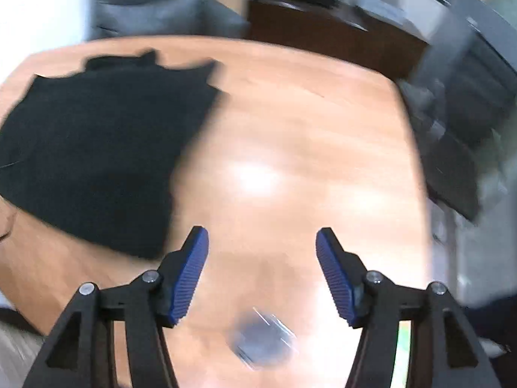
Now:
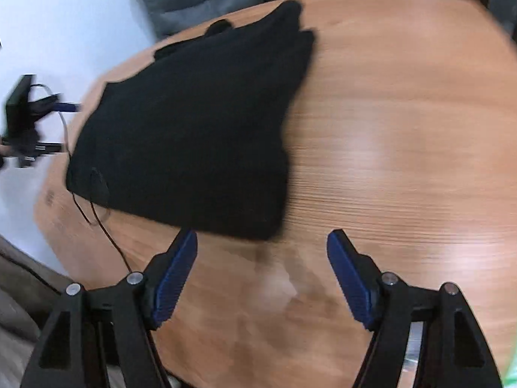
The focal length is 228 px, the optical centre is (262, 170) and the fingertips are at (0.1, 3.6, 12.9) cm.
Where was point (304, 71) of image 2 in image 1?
[199, 127]
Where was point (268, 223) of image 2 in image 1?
[156, 249]
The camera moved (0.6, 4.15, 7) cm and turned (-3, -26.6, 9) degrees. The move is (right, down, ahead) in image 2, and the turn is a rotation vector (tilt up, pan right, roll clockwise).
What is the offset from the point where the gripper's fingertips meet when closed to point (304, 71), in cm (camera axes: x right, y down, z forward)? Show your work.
Match in image 1: (199, 127)
Lens distortion: too large to triangulate
Depth by eye ~ 26.3 cm
Right of the camera ~ 5.3 cm
Down from the camera ~ -12.4 cm
Offset = (right, down, depth) - fingertips = (5.3, -12.4, 26.3) - (0.1, 3.6, 12.9) = (5.2, -16.0, 13.4) cm
Between the fingers? no
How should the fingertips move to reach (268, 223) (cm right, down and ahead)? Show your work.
Match in image 1: (156, 249)
Lens distortion: too large to triangulate
Depth by eye ~ 20.3 cm
Right of the camera = (x - centre x) * depth / focal length = (268 - 262) * 20.3 / 228 = 0.5 cm
Down from the camera = (y - centre y) * depth / focal length = (223 - 170) * 20.3 / 228 = 4.7 cm
Offset = (right, down, depth) - fingertips = (0.5, 4.7, 20.3) - (0.1, 3.6, 12.9) = (0.4, 1.1, 7.4) cm
Between the fingers? no
